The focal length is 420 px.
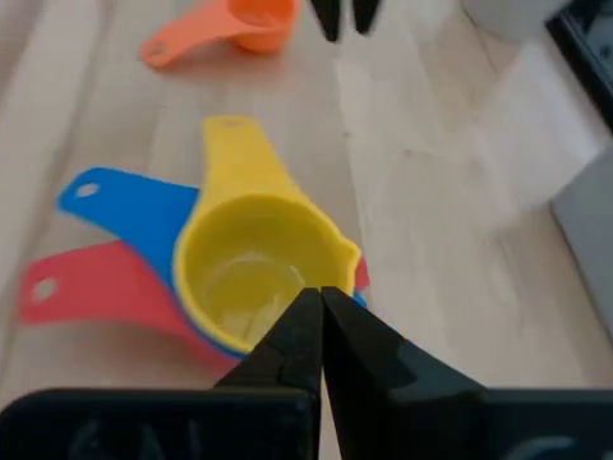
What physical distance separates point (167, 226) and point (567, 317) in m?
0.27

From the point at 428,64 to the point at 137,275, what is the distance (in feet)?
1.19

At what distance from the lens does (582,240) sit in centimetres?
32.0

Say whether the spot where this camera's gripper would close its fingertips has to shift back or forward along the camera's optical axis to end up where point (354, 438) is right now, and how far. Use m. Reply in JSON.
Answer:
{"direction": "back", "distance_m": 0.035}

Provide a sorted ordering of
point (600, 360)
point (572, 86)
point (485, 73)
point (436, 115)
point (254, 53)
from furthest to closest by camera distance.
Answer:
point (572, 86) → point (485, 73) → point (436, 115) → point (254, 53) → point (600, 360)

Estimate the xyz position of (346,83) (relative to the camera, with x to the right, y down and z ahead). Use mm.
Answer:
(34, -125, 360)

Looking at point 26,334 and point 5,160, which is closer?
point 26,334

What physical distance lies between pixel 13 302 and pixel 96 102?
143 millimetres

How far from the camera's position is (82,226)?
0.725ft

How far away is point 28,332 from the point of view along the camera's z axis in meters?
0.19

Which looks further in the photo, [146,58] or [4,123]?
[146,58]

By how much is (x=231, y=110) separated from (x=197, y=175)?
6.8 centimetres

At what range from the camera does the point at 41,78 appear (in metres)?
0.27

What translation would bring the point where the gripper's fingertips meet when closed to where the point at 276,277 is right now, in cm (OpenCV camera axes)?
(-1.8, 0.4, 9.9)

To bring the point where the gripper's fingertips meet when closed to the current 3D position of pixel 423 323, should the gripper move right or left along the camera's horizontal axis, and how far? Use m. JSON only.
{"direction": "right", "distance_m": 0.068}

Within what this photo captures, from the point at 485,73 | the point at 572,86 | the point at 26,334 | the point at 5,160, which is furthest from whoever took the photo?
the point at 572,86

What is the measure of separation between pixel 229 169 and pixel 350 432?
0.14 meters

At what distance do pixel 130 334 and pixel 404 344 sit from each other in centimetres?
16.7

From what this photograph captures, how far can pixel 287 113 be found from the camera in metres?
0.32

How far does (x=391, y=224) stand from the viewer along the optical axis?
291mm

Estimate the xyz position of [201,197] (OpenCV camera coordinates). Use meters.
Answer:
(-0.047, -0.014, 0.182)

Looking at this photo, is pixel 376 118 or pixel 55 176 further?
pixel 376 118

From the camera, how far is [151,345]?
0.657 feet

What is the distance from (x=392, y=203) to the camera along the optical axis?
0.30 m

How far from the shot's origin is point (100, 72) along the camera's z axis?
0.28 m

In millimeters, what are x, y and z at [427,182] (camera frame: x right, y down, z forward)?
(92, -37, 325)

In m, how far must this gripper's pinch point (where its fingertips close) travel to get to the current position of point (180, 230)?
0.09
